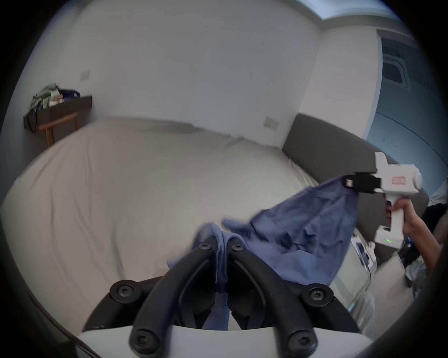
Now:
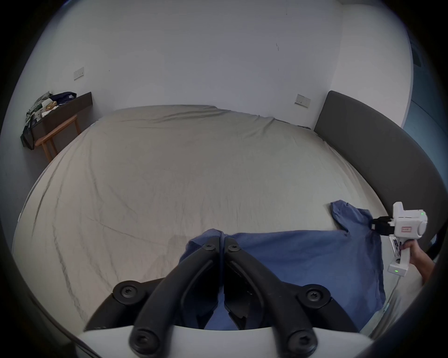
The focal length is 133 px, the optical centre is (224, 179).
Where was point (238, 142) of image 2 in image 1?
[201, 151]
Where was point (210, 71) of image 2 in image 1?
[192, 94]
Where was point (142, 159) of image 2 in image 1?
[126, 154]
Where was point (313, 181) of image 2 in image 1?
[258, 182]
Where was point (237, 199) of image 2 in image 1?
[184, 183]
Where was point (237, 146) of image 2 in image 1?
[198, 154]
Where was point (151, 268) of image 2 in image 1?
[115, 211]
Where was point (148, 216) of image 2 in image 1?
[122, 184]
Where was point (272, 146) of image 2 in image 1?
[229, 156]
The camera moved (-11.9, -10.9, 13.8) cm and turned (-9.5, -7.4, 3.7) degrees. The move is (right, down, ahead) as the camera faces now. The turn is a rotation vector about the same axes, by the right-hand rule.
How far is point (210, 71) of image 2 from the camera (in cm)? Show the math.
In image 1: (192, 94)
Lens distortion: too large to triangulate
Depth by eye ≈ 78.1 cm
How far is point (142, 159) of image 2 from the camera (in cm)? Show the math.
In image 1: (126, 154)
Lens distortion: too large to triangulate
Depth by eye ≈ 39.6 cm
